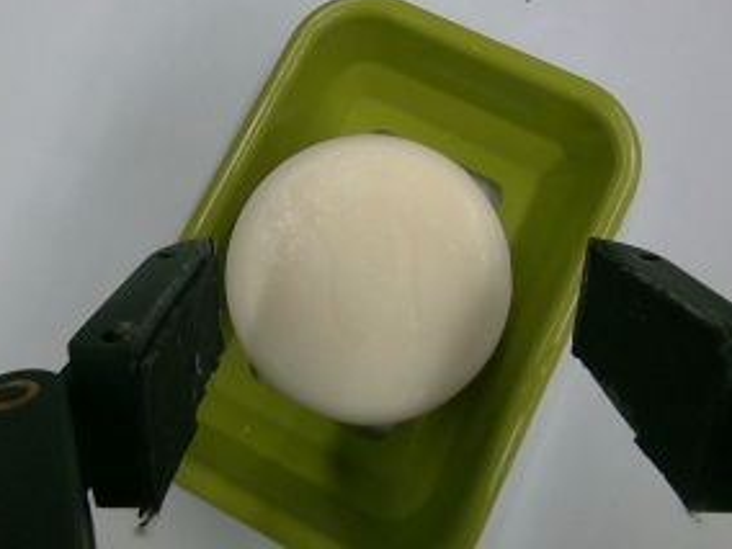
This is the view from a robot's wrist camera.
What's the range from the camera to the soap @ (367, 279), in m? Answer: Close to 0.122 meters.
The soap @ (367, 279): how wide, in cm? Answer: Somewhere near 6.5 centimeters.
